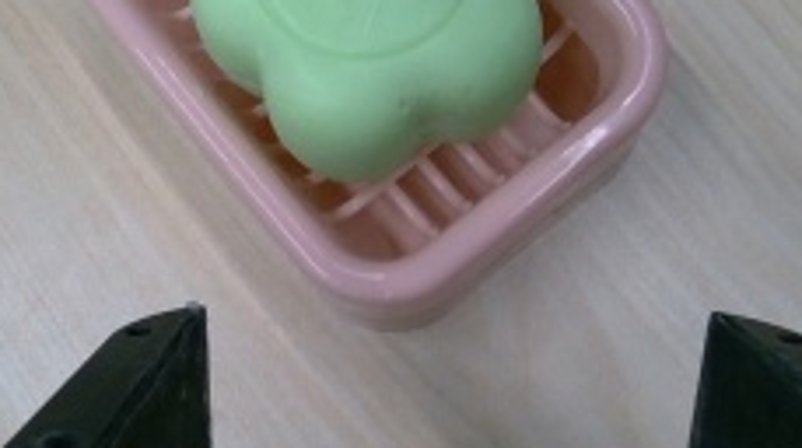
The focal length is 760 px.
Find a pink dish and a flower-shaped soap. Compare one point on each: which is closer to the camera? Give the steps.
Pink dish: at (355, 236), depth ≈ 15.7 cm
Flower-shaped soap: at (365, 5), depth ≈ 12.9 cm
Compare the depths: 12.9 < 15.7
Closer to the camera: flower-shaped soap
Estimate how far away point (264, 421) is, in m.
0.174
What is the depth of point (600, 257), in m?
0.173
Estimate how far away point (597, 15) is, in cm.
15.1
